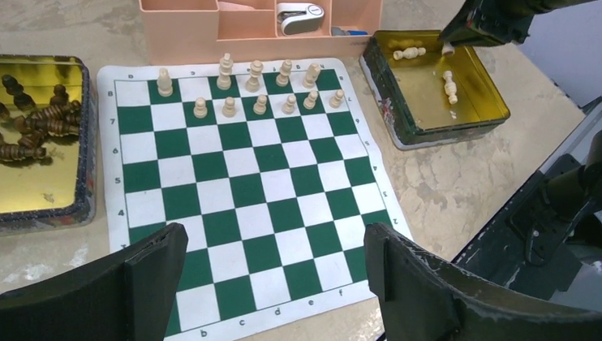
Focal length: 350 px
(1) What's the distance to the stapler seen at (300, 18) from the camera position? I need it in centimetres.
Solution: 47
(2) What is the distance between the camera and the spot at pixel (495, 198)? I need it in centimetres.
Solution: 50
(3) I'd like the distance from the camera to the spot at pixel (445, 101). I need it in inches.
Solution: 22
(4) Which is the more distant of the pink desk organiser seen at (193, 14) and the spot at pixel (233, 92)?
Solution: spot at pixel (233, 92)
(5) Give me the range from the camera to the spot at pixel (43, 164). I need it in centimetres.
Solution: 36
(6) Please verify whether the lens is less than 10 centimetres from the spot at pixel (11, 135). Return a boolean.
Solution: False
